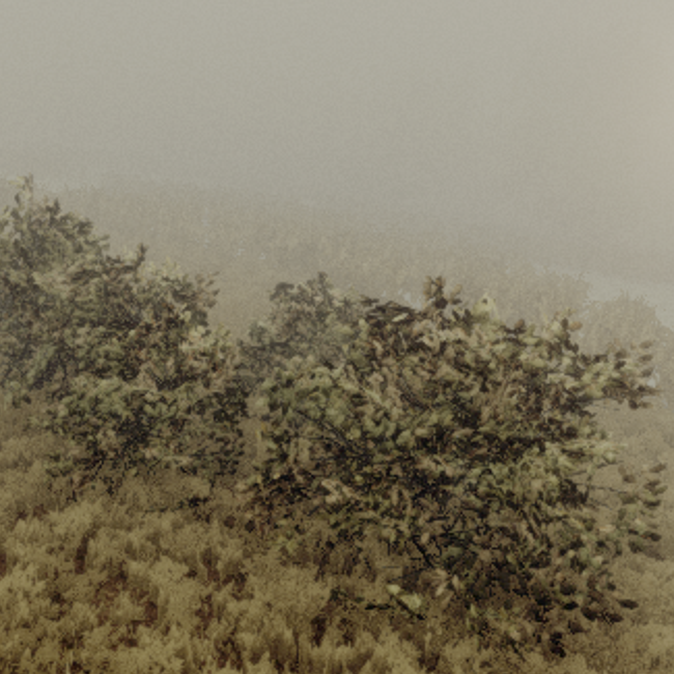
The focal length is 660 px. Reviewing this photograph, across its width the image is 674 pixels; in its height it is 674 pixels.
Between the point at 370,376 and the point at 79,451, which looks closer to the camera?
the point at 370,376

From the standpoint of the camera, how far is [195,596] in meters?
7.05

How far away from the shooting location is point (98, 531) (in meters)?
7.37

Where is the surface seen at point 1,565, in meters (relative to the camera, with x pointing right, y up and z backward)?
(-3.72, -2.48, -7.23)

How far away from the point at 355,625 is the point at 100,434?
138 inches

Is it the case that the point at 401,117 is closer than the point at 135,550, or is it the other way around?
the point at 135,550

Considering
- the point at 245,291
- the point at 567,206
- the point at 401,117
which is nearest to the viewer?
the point at 245,291

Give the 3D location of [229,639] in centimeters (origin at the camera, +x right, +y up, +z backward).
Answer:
(-113, -302, -695)

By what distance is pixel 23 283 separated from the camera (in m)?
9.23

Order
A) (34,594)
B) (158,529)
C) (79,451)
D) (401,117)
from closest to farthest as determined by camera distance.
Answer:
(34,594) < (158,529) < (79,451) < (401,117)

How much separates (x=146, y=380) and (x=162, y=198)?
88.1 ft

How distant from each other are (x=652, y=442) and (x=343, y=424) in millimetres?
8396

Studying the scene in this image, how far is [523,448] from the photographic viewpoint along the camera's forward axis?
7.12m

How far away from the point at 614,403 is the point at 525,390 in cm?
857

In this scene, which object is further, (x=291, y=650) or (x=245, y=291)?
(x=245, y=291)

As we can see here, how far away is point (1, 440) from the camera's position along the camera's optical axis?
962cm

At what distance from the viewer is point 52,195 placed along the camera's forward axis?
2934 centimetres

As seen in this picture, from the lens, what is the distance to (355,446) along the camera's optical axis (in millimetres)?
7722

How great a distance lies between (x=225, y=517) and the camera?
28.1 ft
